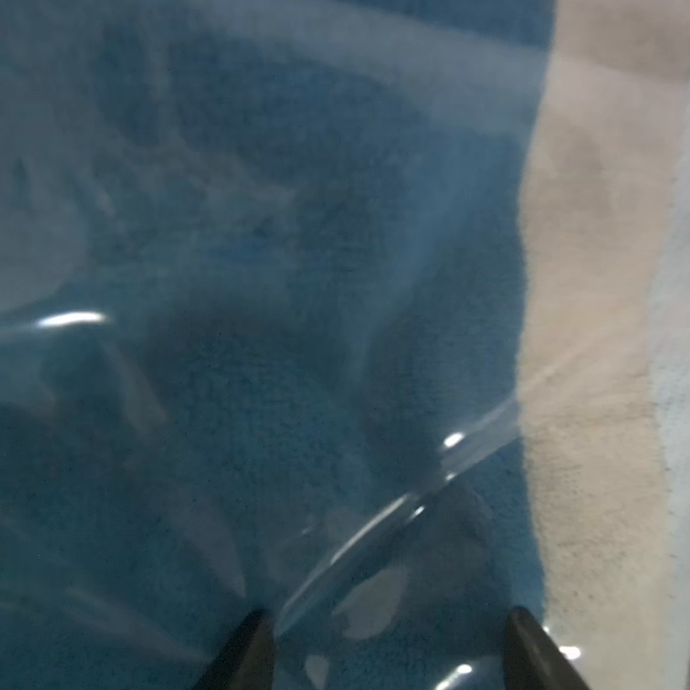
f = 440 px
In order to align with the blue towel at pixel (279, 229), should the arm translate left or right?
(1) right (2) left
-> 2
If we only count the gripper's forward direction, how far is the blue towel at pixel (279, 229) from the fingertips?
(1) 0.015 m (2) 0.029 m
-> 1
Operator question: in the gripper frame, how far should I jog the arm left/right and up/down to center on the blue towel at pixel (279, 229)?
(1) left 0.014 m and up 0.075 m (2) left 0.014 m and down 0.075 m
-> 1
